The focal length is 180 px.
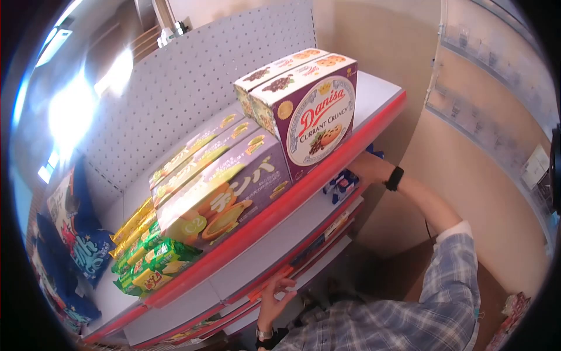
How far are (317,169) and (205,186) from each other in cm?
15.7

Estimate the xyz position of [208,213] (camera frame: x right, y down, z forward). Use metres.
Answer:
(-0.080, 0.042, 0.159)

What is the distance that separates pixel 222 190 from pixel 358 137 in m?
0.225

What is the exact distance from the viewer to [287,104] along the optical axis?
148mm

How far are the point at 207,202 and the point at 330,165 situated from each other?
18.1 cm

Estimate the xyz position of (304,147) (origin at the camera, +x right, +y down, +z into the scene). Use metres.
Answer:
(0.016, -0.026, 0.205)

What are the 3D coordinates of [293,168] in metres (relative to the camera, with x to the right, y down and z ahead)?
(0.003, -0.003, 0.217)

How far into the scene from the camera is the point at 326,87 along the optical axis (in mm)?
165

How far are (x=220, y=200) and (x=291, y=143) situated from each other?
0.300 ft

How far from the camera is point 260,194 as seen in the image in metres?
0.203

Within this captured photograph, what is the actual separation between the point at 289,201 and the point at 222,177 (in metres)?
0.118

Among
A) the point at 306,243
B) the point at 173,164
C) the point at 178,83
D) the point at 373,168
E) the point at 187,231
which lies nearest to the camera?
the point at 187,231

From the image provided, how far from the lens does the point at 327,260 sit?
135.3cm

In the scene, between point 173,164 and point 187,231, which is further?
point 173,164

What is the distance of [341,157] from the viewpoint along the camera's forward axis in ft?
0.896

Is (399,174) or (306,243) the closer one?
(399,174)

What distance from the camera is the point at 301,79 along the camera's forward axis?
0.153 meters

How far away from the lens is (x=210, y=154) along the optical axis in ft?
0.556

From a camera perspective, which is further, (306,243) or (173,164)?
(306,243)

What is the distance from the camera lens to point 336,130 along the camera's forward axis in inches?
9.08

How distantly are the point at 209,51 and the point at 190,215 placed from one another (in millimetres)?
339

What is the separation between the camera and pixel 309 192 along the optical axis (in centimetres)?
26.2

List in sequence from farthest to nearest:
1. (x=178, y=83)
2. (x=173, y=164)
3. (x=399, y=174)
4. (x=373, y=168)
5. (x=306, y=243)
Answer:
1. (x=306, y=243)
2. (x=373, y=168)
3. (x=399, y=174)
4. (x=178, y=83)
5. (x=173, y=164)
